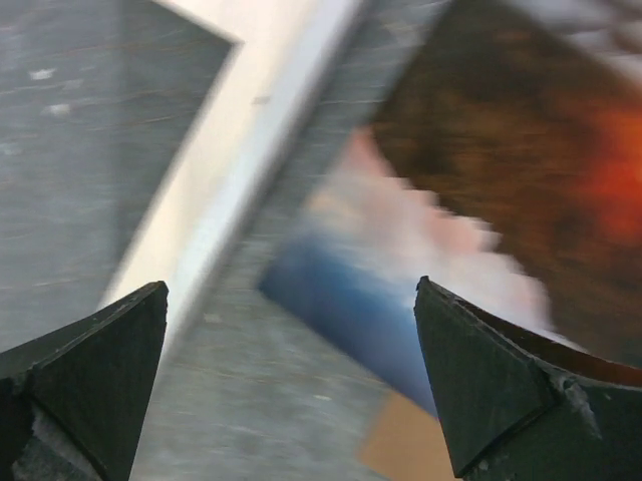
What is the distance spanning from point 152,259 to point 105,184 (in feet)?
0.18

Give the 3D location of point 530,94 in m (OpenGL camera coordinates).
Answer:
(0.107, 0.075, -0.228)

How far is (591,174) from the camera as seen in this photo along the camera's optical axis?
0.748ft

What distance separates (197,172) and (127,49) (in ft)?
0.28

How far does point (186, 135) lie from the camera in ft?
0.81

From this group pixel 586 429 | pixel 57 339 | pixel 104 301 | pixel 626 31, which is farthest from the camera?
pixel 104 301

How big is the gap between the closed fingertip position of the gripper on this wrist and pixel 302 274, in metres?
0.10

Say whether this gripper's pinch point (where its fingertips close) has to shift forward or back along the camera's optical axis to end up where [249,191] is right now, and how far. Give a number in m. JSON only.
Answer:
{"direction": "forward", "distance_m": 0.081}

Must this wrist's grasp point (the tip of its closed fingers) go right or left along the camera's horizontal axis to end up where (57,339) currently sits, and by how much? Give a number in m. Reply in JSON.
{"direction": "left", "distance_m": 0.046}

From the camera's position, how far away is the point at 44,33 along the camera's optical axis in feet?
0.83

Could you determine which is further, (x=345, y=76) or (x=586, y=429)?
(x=345, y=76)

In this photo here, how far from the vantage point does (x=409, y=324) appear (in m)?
0.24

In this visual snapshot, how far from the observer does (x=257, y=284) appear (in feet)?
0.82

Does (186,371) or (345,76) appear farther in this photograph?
(186,371)

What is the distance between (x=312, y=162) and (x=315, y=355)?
10.9 centimetres

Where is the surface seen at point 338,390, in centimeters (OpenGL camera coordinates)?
(1.0, -8.6, -24.9)

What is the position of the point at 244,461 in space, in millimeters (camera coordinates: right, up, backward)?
(-47, -134, -258)

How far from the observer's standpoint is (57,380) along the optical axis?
3.03 inches

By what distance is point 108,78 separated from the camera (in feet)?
0.82

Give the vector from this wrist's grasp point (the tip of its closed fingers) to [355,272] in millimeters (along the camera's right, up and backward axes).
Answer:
(30, 0, -94)

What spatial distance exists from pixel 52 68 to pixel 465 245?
0.868 feet

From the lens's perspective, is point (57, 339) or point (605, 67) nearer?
point (57, 339)

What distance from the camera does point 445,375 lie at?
0.399ft

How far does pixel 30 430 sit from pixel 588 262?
24.8 cm

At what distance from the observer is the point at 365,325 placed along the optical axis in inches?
9.61

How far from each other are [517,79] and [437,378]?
172 mm

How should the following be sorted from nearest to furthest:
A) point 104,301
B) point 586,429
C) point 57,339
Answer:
1. point 586,429
2. point 57,339
3. point 104,301
